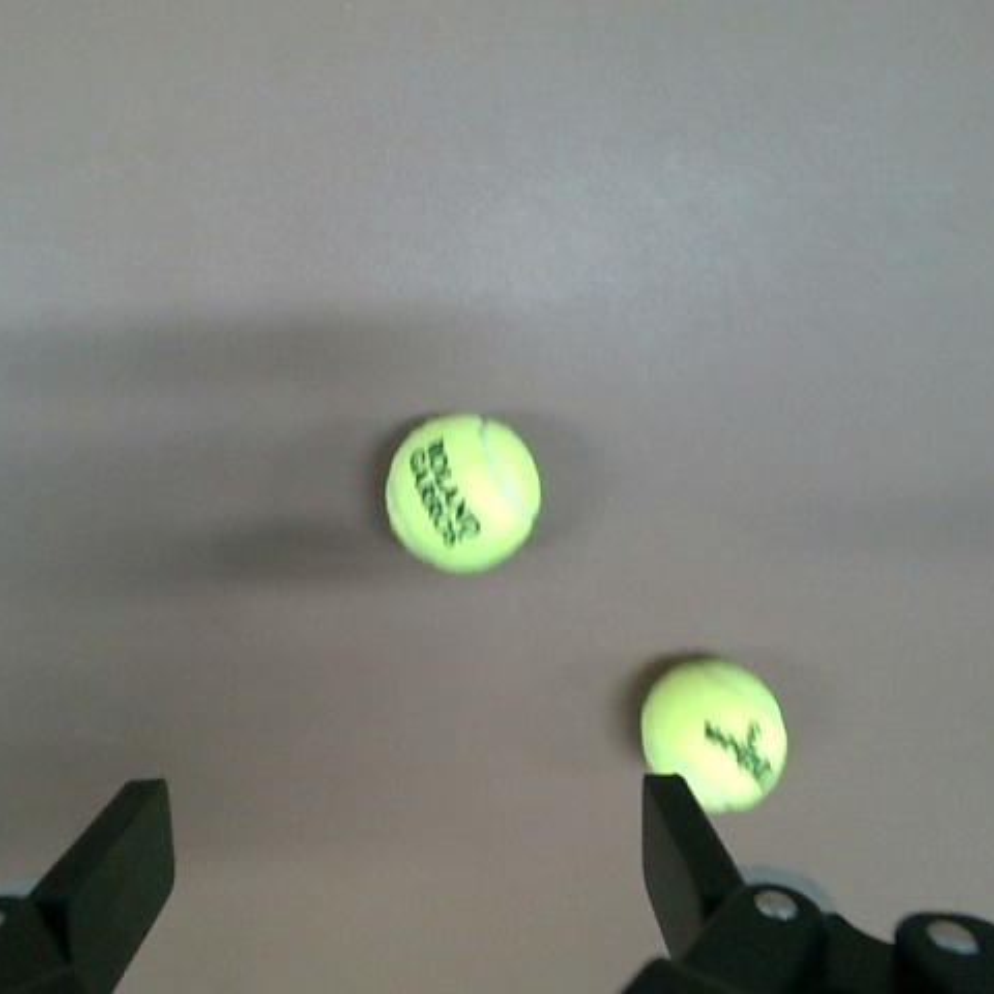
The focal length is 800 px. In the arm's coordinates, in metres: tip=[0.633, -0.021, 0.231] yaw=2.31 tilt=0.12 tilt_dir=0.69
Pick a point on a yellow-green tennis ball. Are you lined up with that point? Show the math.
Yellow-green tennis ball: pixel (462, 481)
Spot straight below the gripper: (432, 543)
Offset right in the picture ~ 0.013 m
Offset up in the picture ~ 0.027 m
Picture right, in the arm's axes = (cos(yaw), sin(yaw)) = (cos(2.31), sin(2.31)) = (-0.674, 0.739)
Picture up, in the arm's axes = (-sin(yaw), cos(yaw)) = (-0.739, -0.674)
Move = offset right * picture right + offset up * picture up = 0.013 * (-0.674, 0.739) + 0.027 * (-0.739, -0.674) = (-0.029, -0.009) m
New position = tip + move = (0.633, -0.021) + (-0.029, -0.009) = (0.604, -0.030) m
Length of the move = sqrt((-0.029)**2 + (-0.009)**2) = 0.030 m
Lined up (within 0.02 m)? 0.030 >= 0.02, so no
